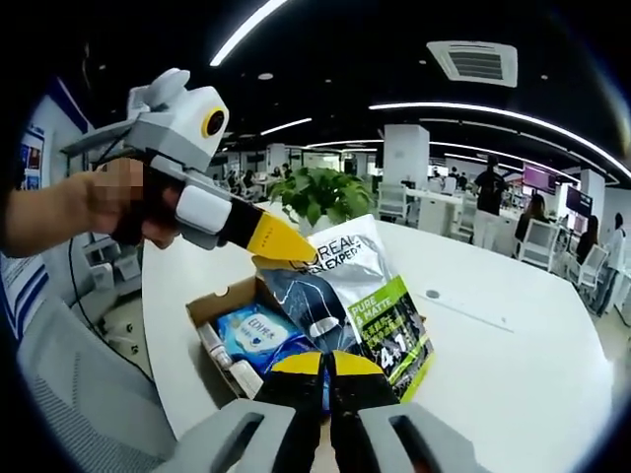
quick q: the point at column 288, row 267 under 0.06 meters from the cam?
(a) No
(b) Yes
a
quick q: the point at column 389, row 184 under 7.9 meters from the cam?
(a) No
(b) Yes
b
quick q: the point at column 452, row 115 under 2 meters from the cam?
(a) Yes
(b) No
b
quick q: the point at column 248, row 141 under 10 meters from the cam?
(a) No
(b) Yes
b
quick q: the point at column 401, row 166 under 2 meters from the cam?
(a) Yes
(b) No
b
